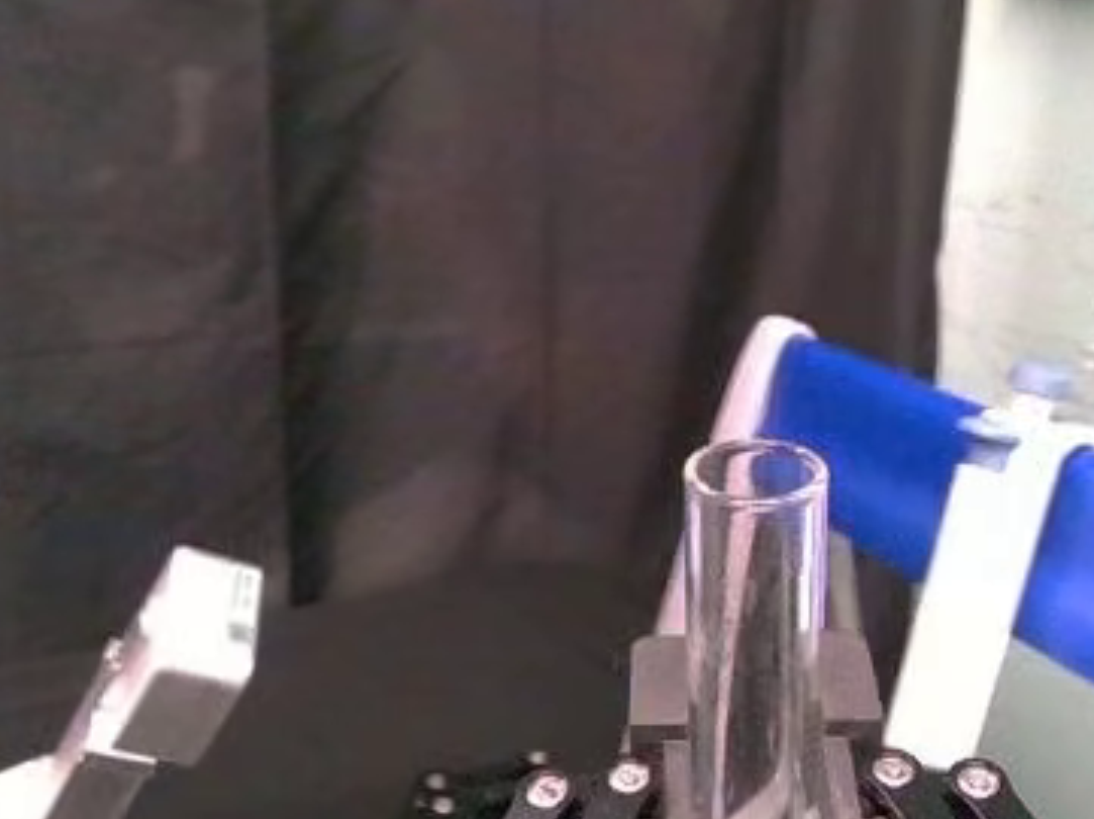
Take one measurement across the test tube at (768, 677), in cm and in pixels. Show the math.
Real size ≈ 1.5 cm
Opposite edges: (689, 677), (816, 677)
Size in pixels = 816 − 689 = 127 px
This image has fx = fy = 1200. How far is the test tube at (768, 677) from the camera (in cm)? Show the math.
Distance = focal length × real size ÷ size in pixels = 1200 × 1.5 ÷ 127 = 14.2 cm
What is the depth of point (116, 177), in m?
0.678
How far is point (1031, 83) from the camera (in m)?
0.859
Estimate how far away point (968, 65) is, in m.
0.901
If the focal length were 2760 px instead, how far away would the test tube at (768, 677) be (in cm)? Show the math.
Distance = focal length × real size ÷ size in pixels = 2760 × 1.5 ÷ 127 = 32.6 cm
